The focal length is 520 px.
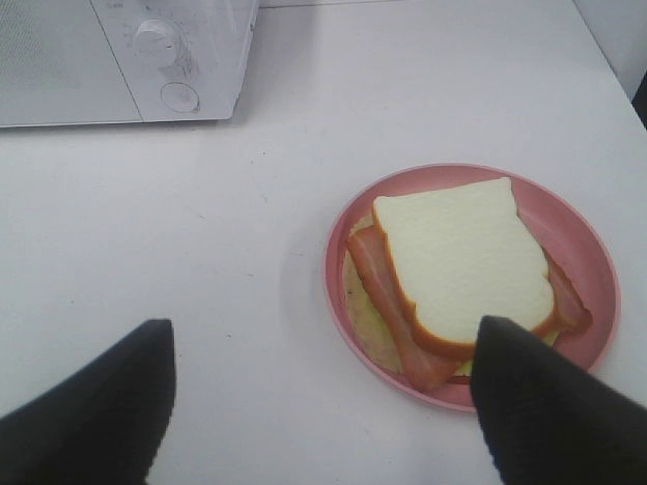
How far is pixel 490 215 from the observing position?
0.387 metres

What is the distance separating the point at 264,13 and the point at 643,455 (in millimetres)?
699

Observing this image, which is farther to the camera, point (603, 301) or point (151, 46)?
point (151, 46)

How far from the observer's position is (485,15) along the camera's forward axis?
2.097 feet

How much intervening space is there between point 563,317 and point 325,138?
0.918ft

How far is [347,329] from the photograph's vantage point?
1.220 ft

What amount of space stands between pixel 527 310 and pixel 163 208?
32.2 cm

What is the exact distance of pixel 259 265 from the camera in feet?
1.425

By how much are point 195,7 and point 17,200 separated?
9.98 inches

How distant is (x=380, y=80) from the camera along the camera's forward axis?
0.574 m

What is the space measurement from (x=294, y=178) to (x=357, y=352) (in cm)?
19.8

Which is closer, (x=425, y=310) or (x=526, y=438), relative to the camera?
(x=526, y=438)

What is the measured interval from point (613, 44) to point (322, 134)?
0.335 metres

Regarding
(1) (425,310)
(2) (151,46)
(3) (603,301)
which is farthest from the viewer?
(2) (151,46)

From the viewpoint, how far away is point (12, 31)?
0.450 metres

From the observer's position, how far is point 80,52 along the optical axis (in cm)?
46.5

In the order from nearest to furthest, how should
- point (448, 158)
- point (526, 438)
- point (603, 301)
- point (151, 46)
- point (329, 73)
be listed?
1. point (526, 438)
2. point (603, 301)
3. point (151, 46)
4. point (448, 158)
5. point (329, 73)

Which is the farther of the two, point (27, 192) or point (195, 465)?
point (27, 192)

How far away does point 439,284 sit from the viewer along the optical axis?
1.153 ft

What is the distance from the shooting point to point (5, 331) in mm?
416

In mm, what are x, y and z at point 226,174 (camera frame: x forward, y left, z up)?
(500, 94, 66)

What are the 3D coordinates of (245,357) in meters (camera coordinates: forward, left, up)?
(0.387, 0.058, -0.084)

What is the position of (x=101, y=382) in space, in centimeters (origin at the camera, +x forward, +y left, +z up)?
(8.8, 3.7, -2.3)
